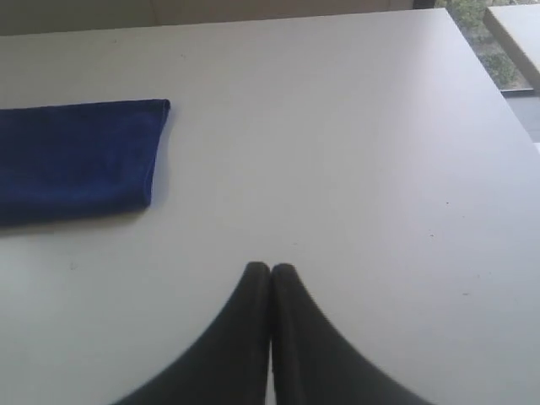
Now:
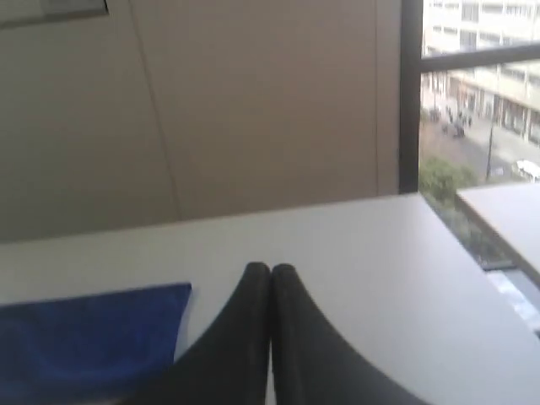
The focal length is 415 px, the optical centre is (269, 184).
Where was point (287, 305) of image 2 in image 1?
on the gripper
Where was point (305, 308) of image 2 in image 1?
on the gripper
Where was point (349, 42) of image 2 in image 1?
out of view
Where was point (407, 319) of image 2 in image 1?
[412, 155]
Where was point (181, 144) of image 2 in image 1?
out of view
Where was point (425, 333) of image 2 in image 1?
[430, 171]
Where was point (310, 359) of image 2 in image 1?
on the gripper
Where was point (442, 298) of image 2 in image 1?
[454, 133]
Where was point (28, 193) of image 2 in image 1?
out of view
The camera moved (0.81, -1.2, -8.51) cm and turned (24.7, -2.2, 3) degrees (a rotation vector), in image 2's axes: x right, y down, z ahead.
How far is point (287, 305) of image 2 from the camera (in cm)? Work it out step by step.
Match in image 1: it moves with the camera, so can't triangulate
Depth ≈ 9.2 cm
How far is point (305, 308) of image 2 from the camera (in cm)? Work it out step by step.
Match in image 1: it moves with the camera, so can't triangulate
Depth ≈ 9.1 cm
